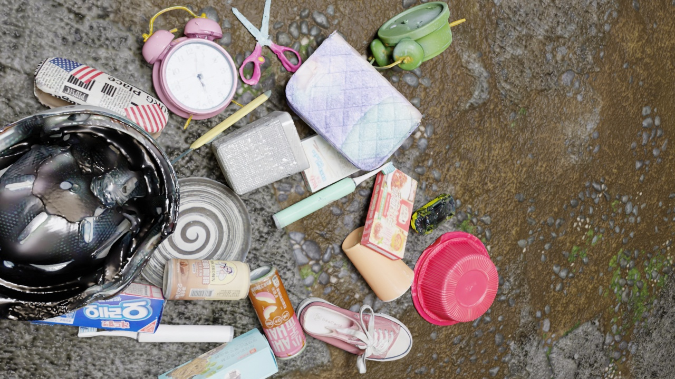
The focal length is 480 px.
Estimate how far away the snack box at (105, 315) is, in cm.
66.6
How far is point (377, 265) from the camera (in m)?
0.803
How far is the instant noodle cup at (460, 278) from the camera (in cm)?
93.1
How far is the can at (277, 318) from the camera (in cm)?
78.1
